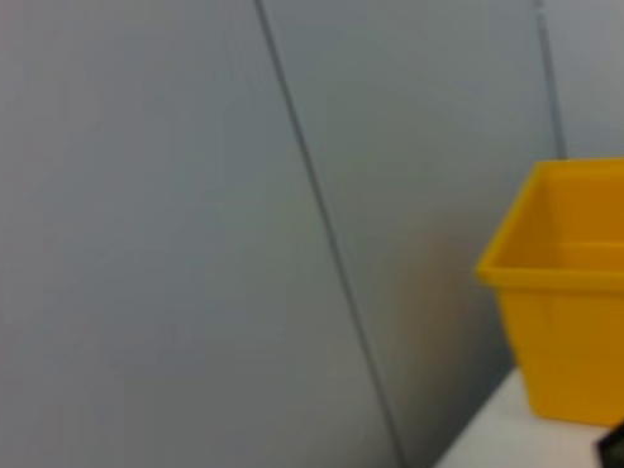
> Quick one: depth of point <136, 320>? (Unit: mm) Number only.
340
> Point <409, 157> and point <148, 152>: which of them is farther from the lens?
point <409, 157>
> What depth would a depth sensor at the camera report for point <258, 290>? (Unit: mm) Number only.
403
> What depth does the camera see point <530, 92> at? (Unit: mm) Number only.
709
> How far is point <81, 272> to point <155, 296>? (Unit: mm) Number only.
42
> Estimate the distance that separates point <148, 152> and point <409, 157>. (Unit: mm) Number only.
229
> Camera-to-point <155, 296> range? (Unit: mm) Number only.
348
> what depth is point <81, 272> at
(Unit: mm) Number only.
317
